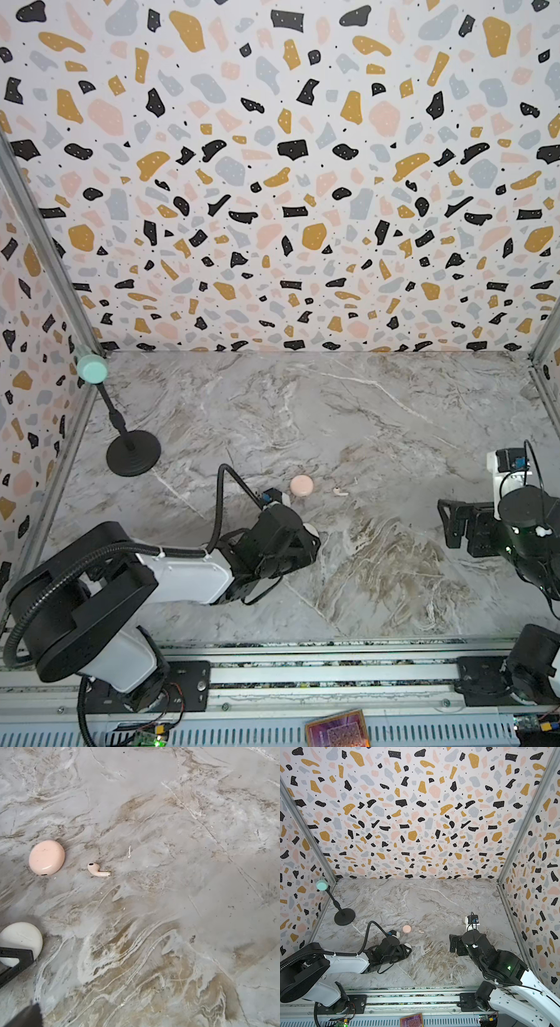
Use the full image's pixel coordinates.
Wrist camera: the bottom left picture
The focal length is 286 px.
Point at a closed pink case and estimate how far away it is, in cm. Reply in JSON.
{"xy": [46, 857], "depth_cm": 39.7}
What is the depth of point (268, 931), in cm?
32.8
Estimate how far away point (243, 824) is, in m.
0.39
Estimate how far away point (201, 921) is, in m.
0.34
